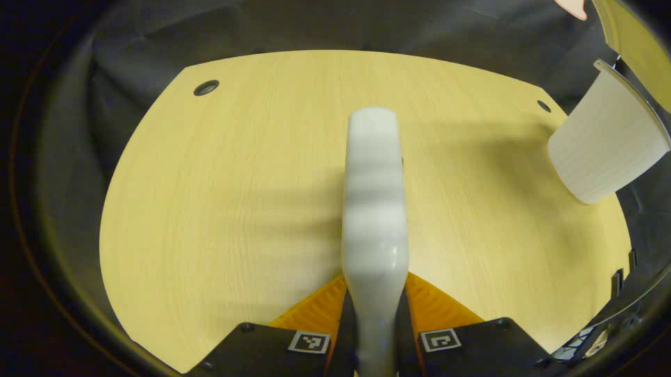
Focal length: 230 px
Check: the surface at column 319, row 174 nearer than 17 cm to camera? no
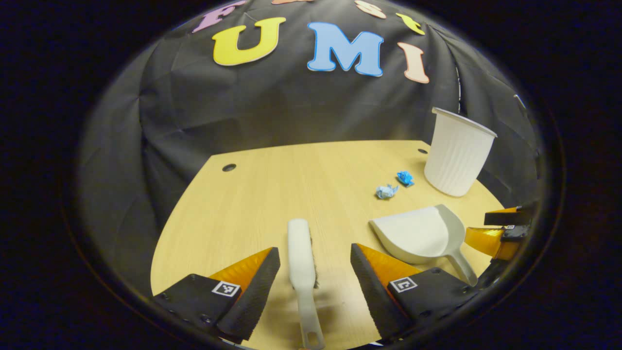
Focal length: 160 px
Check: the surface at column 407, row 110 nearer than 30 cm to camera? no
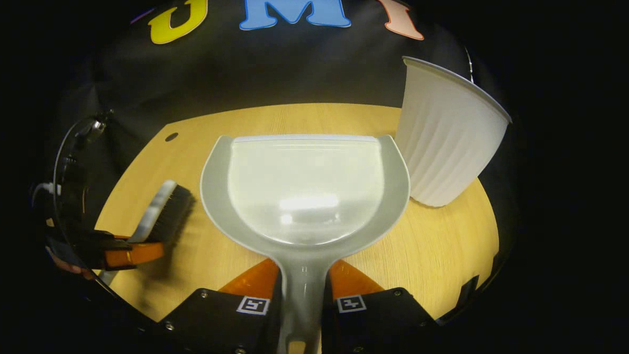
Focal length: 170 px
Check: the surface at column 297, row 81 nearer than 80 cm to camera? yes
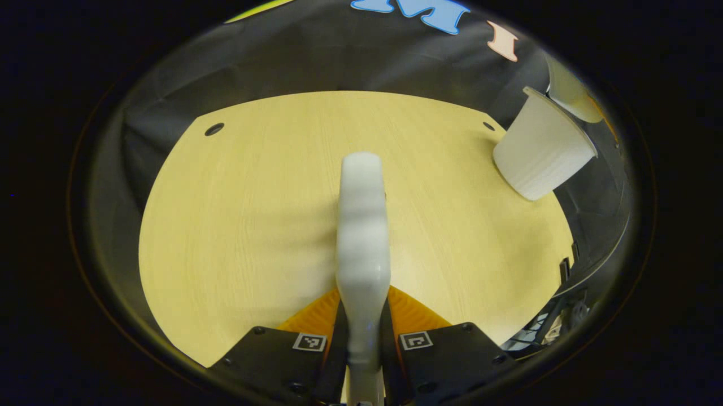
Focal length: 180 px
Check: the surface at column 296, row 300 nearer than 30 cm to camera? yes
